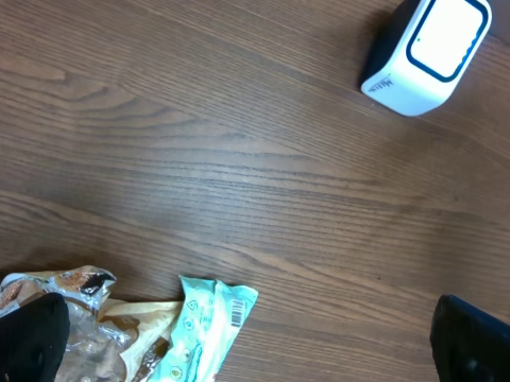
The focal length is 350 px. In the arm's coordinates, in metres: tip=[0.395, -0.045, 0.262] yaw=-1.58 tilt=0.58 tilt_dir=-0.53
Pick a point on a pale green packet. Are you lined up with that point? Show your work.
Pale green packet: pixel (219, 304)
Spot straight below the gripper: (163, 232)
Error right in the picture ≈ 0.050 m
Error up in the picture ≈ -0.065 m
Picture right, in the arm's axes = (cos(yaw), sin(yaw)) = (cos(-1.58), sin(-1.58)) = (-0.009, -1.000)
Picture up, in the arm's axes = (-sin(yaw), cos(yaw)) = (1.000, -0.009)
Move = error right × picture right + error up × picture up = 0.050 × (-0.009, -1.000) + (-0.065) × (1.000, -0.009) = (-0.065, -0.049) m
Goal = tip + move = (0.395, -0.045) + (-0.065, -0.049) = (0.330, -0.094) m
Distance to move = √((-0.065)² + (-0.049)²) = 0.081 m
Lined up (within 0.02 m)? 0.081 ≥ 0.02, so no
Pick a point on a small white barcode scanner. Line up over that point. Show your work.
Small white barcode scanner: pixel (429, 38)
Spot straight below the gripper: (163, 232)
Error right in the picture ≈ 0.265 m
Error up in the picture ≈ 0.209 m
Picture right, in the arm's axes = (cos(yaw), sin(yaw)) = (cos(-1.58), sin(-1.58)) = (-0.009, -1.000)
Picture up, in the arm's axes = (-sin(yaw), cos(yaw)) = (1.000, -0.009)
Move = error right × picture right + error up × picture up = 0.265 × (-0.009, -1.000) + 0.209 × (1.000, -0.009) = (0.207, -0.267) m
Goal = tip + move = (0.395, -0.045) + (0.207, -0.267) = (0.602, -0.312) m
Distance to move = √(0.207² + (-0.267)²) = 0.338 m
Lined up before the move (within 0.02 m)? 0.338 ≥ 0.02, so no
